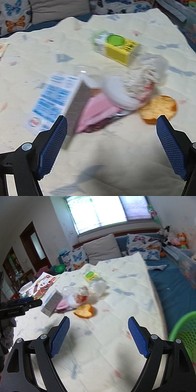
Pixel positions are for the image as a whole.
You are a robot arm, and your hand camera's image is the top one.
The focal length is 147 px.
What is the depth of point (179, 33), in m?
0.45
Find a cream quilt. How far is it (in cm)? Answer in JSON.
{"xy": [111, 167], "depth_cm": 18.7}
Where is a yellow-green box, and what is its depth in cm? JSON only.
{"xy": [118, 47], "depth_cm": 32.1}
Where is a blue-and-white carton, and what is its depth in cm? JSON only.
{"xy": [54, 101], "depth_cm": 20.0}
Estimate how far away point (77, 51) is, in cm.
37.5
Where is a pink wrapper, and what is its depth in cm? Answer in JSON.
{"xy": [94, 110], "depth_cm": 22.6}
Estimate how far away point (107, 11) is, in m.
1.33
